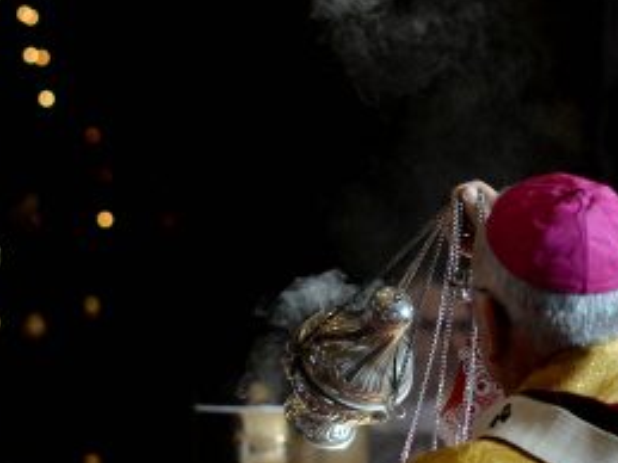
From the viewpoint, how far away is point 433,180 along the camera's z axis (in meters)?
12.4

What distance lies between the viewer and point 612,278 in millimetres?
5344

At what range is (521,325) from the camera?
5393 millimetres

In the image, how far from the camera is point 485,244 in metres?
5.39

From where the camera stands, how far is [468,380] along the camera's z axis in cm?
660

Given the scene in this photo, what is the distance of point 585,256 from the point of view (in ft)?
17.4

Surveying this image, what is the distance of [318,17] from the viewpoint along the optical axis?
12.2 metres

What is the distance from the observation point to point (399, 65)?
1244 cm

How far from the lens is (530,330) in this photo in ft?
17.7
